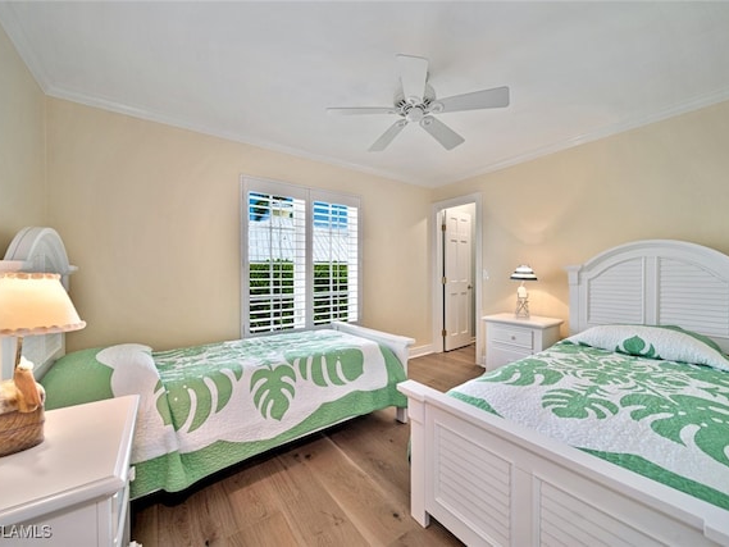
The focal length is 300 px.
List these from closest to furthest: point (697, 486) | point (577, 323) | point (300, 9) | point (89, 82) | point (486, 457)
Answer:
point (697, 486) < point (486, 457) < point (300, 9) < point (89, 82) < point (577, 323)

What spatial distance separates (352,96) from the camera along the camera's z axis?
2211mm

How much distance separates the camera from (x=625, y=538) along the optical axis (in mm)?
825

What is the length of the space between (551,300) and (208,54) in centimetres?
358

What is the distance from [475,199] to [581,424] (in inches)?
123

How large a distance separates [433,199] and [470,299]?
5.74 feet

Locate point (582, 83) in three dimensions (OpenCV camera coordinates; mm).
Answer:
(1520, -1318, 2039)

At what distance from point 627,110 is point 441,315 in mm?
2980

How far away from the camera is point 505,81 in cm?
201

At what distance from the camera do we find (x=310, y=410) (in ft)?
6.74

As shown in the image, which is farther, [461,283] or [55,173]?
[461,283]

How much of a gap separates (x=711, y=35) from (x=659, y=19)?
1.31 feet

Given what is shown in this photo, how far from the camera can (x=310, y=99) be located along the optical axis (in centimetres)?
227

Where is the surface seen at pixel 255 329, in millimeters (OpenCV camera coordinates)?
(-1059, 553, 2971)

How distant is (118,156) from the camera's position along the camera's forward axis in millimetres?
2391

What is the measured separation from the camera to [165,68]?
1966 millimetres

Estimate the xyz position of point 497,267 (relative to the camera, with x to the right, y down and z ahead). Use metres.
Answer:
(1.64, -0.08, 3.61)

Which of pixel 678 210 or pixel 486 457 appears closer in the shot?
pixel 486 457

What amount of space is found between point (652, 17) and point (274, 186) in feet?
9.52

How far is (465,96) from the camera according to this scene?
166 centimetres

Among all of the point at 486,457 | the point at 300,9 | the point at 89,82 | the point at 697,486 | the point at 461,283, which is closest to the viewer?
the point at 697,486

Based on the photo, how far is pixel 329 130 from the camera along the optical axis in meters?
2.76

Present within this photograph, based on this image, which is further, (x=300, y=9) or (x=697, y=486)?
(x=300, y=9)
